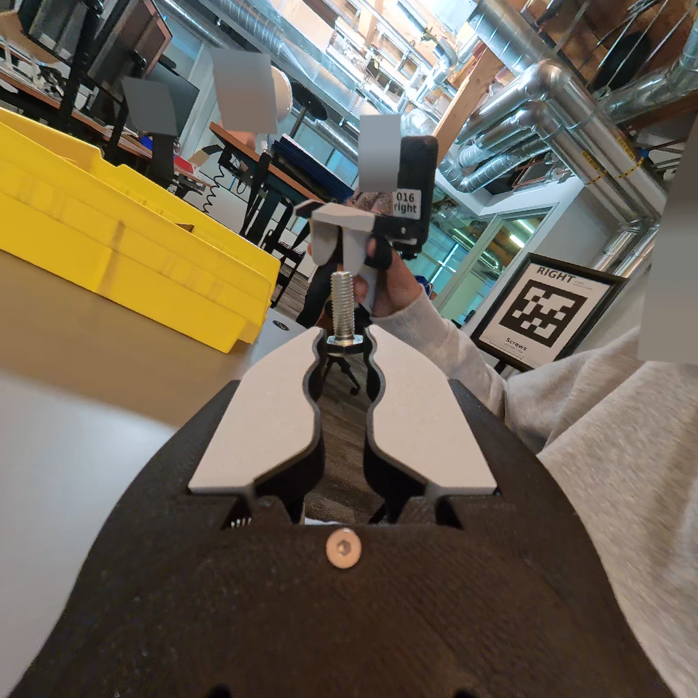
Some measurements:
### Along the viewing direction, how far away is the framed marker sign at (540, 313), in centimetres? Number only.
80.6

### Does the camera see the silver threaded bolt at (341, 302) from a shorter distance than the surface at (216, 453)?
no

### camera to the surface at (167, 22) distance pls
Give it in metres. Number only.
4.919

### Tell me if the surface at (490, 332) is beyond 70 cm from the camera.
yes

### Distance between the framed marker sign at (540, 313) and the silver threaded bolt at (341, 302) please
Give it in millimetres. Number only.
863

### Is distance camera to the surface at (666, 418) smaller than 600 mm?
yes

